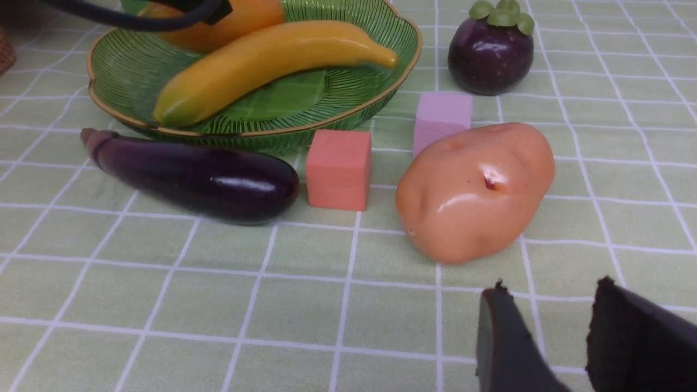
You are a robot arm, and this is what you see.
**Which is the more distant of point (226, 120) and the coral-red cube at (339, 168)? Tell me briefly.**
The farther one is point (226, 120).

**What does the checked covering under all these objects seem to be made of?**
Fabric, like a tablecloth

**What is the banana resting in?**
The banana is resting in a green, leaf-patterned dish.

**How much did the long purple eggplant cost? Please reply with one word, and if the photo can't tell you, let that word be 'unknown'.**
Unknown

